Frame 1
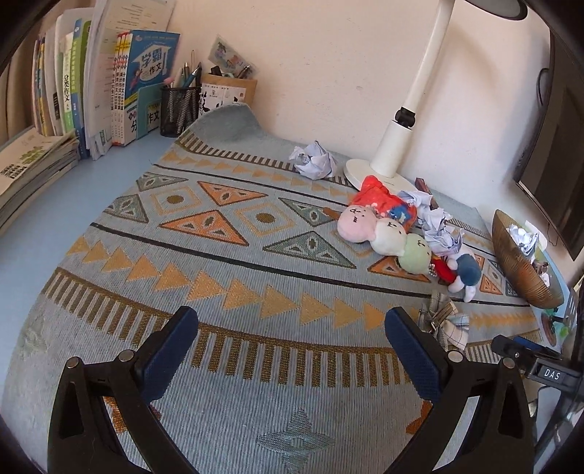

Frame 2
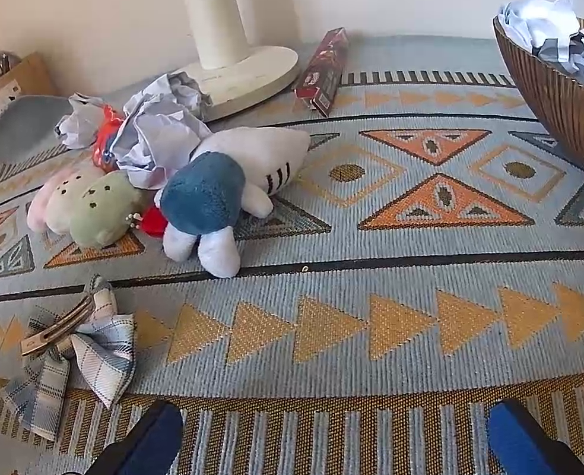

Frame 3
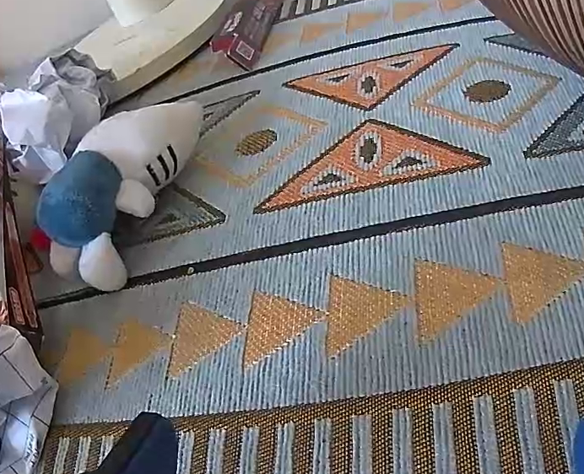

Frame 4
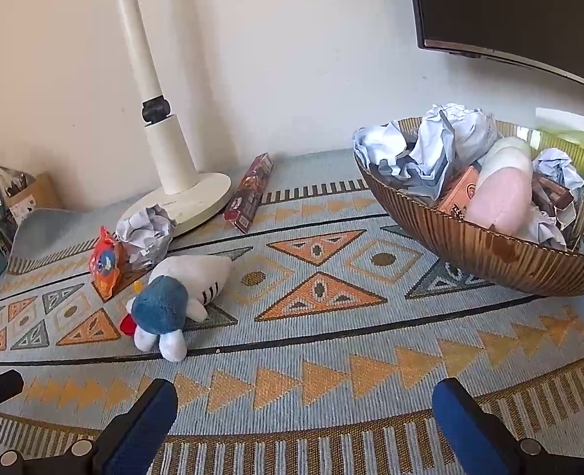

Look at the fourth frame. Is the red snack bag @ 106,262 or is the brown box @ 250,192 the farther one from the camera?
That's the brown box.
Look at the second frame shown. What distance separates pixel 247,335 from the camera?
Somewhere near 137 mm.
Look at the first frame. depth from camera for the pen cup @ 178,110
I'd say 316 mm.
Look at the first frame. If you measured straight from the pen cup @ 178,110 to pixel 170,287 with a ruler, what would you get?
Looks like 342 mm.
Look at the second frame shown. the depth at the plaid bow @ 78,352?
136 mm from the camera.
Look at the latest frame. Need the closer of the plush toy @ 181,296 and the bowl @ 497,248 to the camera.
The bowl, I think.
